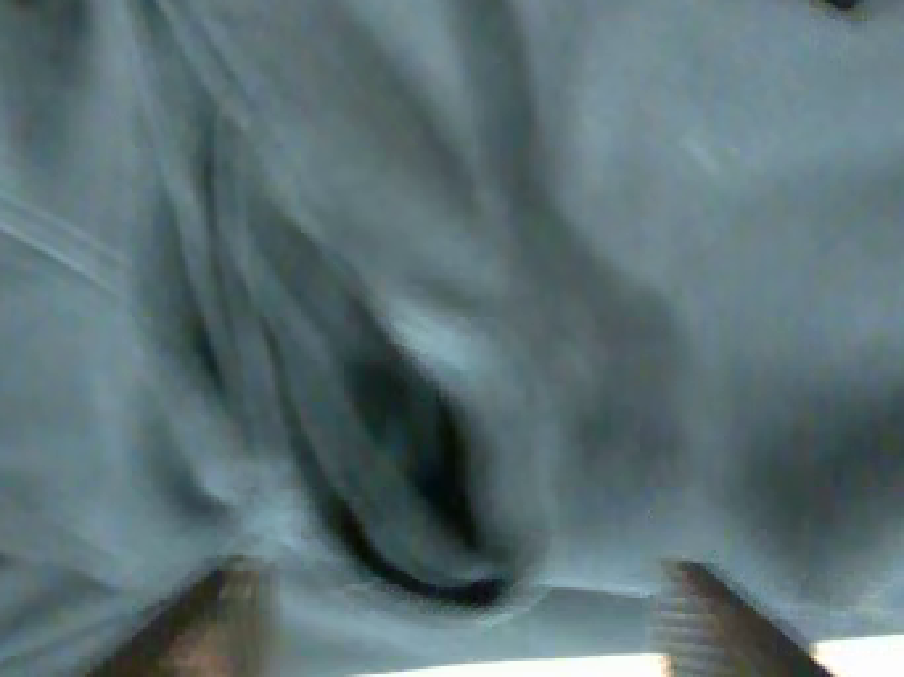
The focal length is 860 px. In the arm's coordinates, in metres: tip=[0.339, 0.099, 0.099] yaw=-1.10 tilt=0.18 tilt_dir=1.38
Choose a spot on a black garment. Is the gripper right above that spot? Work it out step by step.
Black garment: at (461, 218)
Going straight down, the gripper lands at: (533, 283)
Error right in the image ≈ -0.017 m
Error up in the image ≈ 0.015 m
Image right, in the arm's axes = (cos(yaw), sin(yaw)) = (cos(-1.10), sin(-1.10)) = (0.454, -0.891)
Image up, in the arm's axes = (-sin(yaw), cos(yaw)) = (0.891, 0.454)
Move = error right × image right + error up × image up = -0.017 × (0.454, -0.891) + 0.015 × (0.891, 0.454) = (0.006, 0.022) m
New position = tip + move = (0.339, 0.099) + (0.006, 0.022) = (0.345, 0.121) m
Length of the move = √(0.006² + 0.022²) = 0.023 m
Lined up (within 0.02 m)? 0.023 ≥ 0.02, so no
